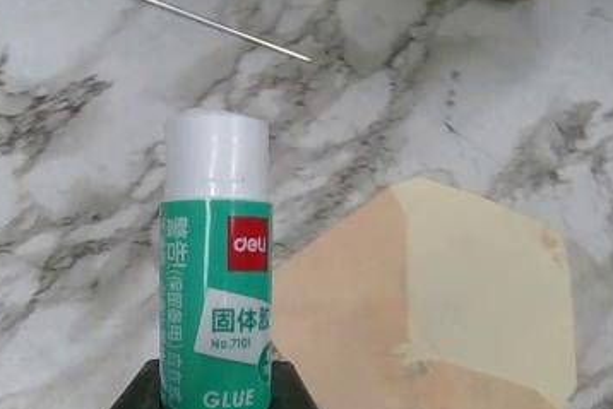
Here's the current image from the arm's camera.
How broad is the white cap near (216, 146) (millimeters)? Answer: around 17 mm
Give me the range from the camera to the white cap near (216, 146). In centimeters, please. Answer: around 10.8 cm
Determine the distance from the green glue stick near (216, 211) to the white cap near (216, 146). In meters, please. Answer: around 0.011 m
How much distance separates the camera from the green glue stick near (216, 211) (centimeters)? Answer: around 10.7 cm
